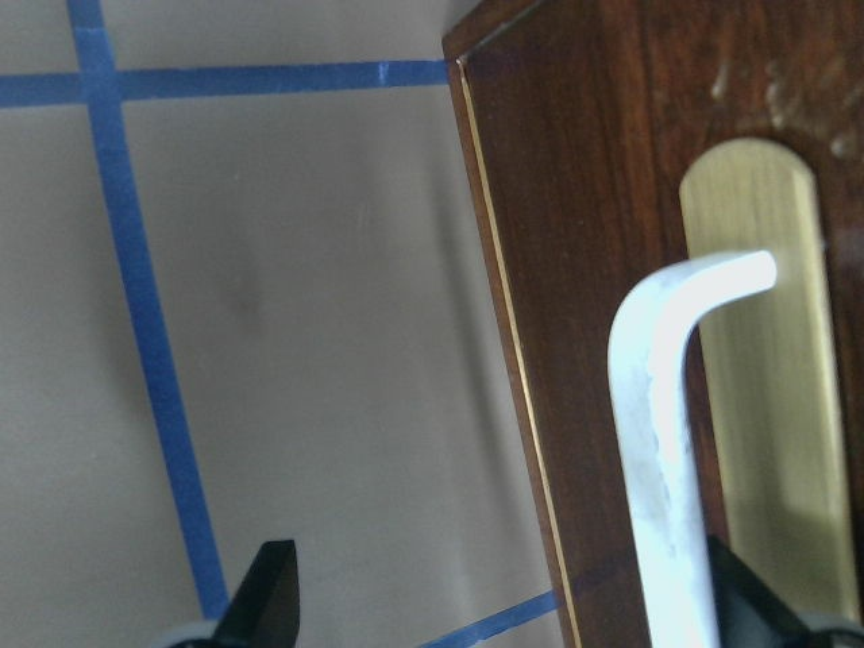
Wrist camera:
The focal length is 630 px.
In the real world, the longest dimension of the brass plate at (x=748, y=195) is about 0.100 metres.
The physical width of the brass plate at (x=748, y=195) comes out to 0.027 metres.
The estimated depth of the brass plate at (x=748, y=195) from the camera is 0.127 metres.
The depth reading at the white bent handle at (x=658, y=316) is 0.119 metres.
